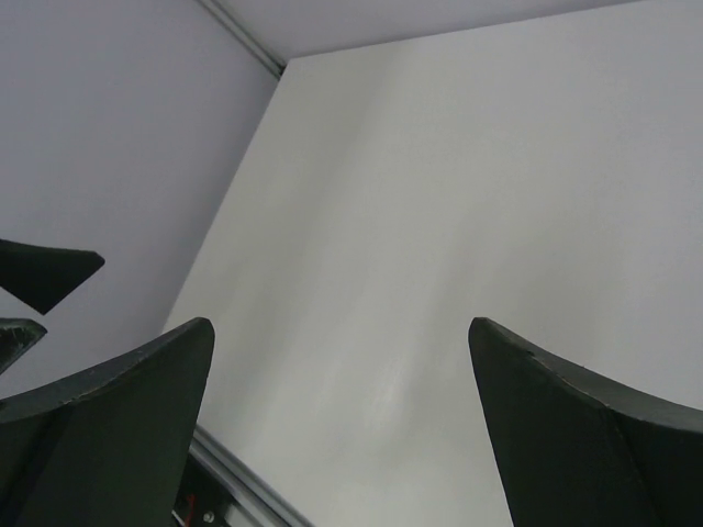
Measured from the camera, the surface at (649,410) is 0.07 metres away.
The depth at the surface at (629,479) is 0.07 metres.
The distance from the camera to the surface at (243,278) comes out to 0.73 metres.
